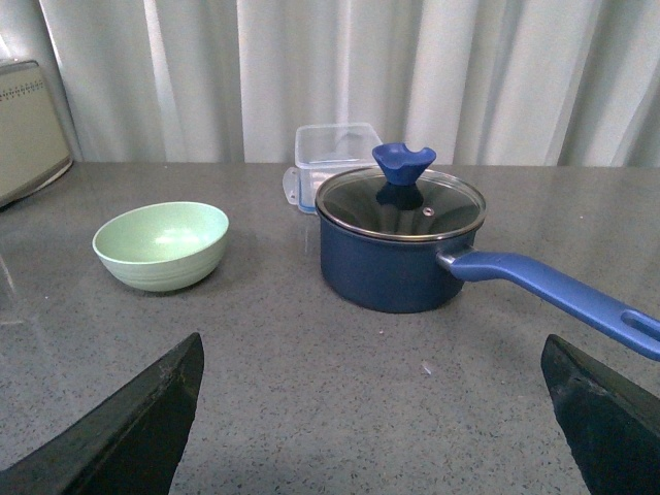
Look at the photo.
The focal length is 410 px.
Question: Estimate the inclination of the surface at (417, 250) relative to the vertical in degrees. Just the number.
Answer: 6

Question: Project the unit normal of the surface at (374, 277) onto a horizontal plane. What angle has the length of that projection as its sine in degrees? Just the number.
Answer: 85

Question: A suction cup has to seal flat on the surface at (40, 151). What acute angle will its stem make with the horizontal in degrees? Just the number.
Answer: 0

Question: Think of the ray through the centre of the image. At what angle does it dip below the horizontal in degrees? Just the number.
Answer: 30

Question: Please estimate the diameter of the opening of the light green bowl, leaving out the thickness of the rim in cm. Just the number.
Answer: 12.7

